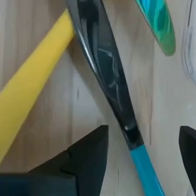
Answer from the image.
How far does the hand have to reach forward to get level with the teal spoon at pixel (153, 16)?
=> 27mm.
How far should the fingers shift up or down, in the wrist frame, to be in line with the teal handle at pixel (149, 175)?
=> Down 32mm.
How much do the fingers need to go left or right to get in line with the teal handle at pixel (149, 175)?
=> Right 4mm.
